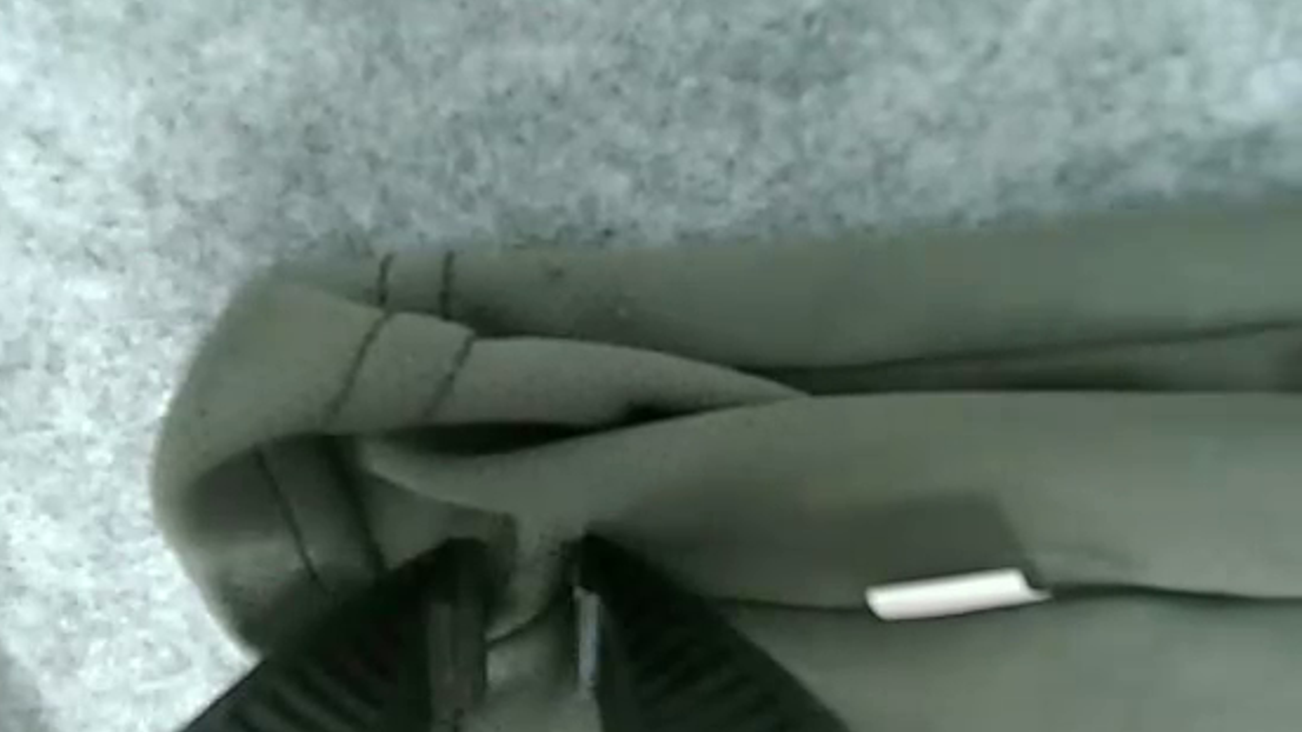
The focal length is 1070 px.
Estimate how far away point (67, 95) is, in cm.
11.7
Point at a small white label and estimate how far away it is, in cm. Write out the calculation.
Location: (950, 591)
Edges: (868, 607), (1029, 584)
Size in the image = √((1029 − 868)² + (607 − 584)²) = 163 px
Actual size ≈ 1.8 cm
Distance from the camera = focal length × actual size / size in the image = 1070 × 1.8 / 163 = 11.8 cm
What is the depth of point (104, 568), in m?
0.141
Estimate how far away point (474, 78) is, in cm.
11.7
